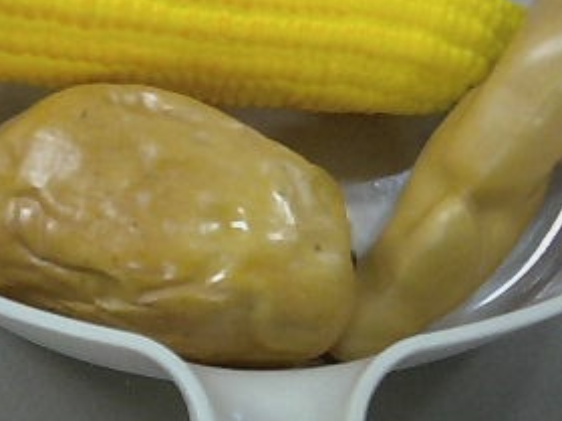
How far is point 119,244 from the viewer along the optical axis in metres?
0.186

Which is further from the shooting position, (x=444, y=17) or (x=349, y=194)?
(x=349, y=194)

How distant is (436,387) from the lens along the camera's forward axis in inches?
9.44

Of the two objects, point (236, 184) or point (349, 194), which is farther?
point (349, 194)

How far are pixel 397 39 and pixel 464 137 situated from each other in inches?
1.08

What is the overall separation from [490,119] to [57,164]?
0.312 feet

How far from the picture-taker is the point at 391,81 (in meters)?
0.225

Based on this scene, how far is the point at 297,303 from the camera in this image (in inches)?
7.54

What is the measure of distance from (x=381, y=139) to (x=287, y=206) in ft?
0.219

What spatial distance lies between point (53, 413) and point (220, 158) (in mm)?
81

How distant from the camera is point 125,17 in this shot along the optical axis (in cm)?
20.5

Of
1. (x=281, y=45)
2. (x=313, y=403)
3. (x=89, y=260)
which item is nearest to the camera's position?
(x=313, y=403)

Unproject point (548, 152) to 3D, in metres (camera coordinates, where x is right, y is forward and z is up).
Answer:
(0.059, 0.214, 0.013)

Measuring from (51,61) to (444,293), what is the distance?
4.00 inches

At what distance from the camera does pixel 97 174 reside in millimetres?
191

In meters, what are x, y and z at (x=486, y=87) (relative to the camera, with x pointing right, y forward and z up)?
(0.046, 0.220, 0.027)

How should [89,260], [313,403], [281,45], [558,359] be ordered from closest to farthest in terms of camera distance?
[313,403] → [89,260] → [281,45] → [558,359]

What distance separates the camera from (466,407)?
0.782 ft

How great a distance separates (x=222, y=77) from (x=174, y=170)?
0.105ft

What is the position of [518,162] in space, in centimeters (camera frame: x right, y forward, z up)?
(5.2, 21.3, 1.0)

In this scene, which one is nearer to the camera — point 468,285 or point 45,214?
point 45,214

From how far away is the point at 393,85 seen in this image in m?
0.226

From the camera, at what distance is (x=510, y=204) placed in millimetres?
217
